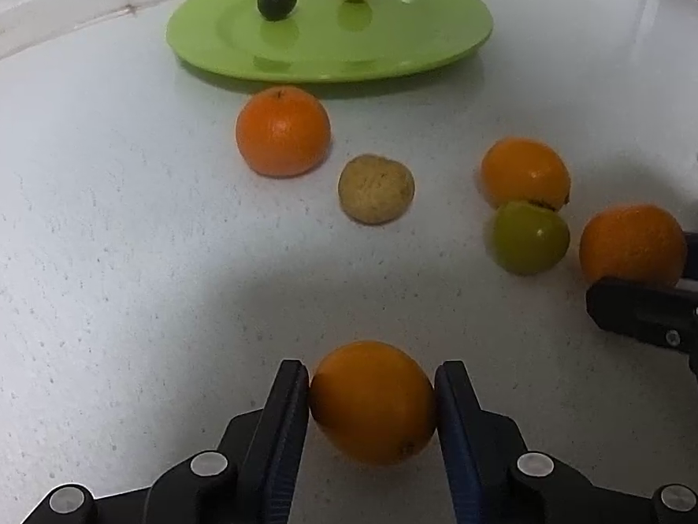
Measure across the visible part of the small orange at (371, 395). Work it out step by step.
True size ~ 3.0 cm
Opposite edges: (368, 340), (377, 467)
Size in pixels = sqrt((377 - 368)**2 + (467 - 340)**2) = 127 px
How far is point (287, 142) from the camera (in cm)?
18.9
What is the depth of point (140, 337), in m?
0.153
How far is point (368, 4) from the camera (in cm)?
33.1
